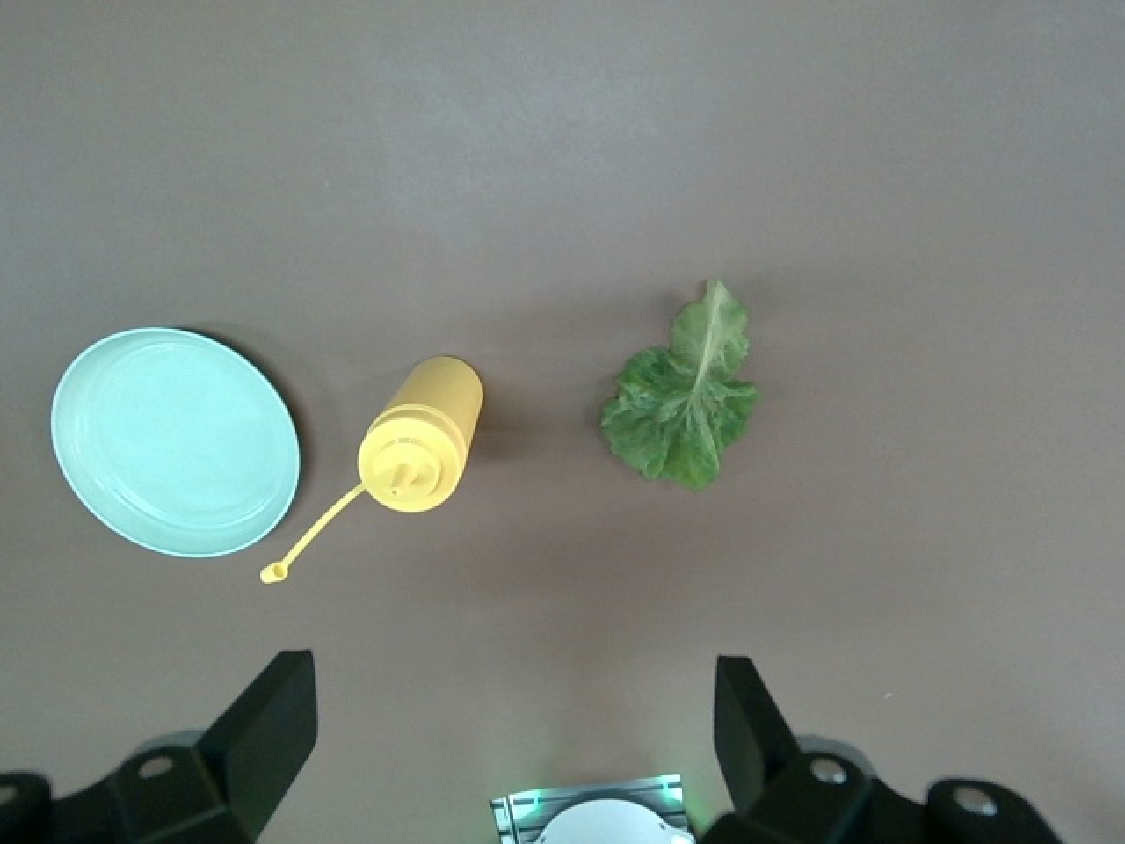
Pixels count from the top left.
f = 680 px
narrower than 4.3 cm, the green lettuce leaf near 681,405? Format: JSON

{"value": false}

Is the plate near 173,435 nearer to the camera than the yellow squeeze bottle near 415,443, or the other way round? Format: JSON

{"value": "yellow squeeze bottle"}

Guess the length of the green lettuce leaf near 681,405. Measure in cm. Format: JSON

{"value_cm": 15.9}

